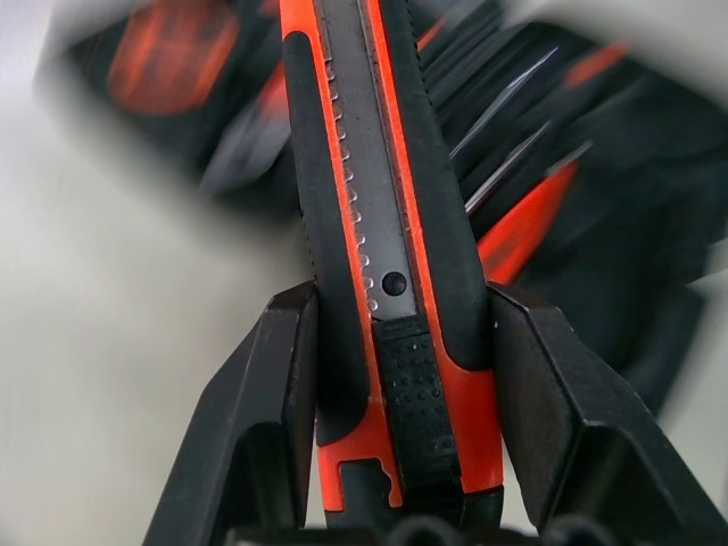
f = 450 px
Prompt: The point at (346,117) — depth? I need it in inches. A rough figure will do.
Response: The point at (346,117) is at a depth of 4 in.

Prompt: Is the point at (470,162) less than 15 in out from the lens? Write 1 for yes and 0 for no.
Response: 1

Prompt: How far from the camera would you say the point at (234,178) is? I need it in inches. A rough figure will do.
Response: The point at (234,178) has a depth from the camera of 7 in.

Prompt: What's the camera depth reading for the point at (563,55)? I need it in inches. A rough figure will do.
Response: The depth of the point at (563,55) is 10 in.

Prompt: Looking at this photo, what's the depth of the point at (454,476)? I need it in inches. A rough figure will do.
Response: The z-distance from the camera to the point at (454,476) is 3 in.

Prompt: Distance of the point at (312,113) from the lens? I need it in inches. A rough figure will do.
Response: In camera coordinates, the point at (312,113) has a depth of 4 in.

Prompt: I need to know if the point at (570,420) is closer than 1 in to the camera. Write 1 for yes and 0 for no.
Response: 0

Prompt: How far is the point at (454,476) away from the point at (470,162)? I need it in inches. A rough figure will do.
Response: The distance from the point at (454,476) to the point at (470,162) is 6 in.

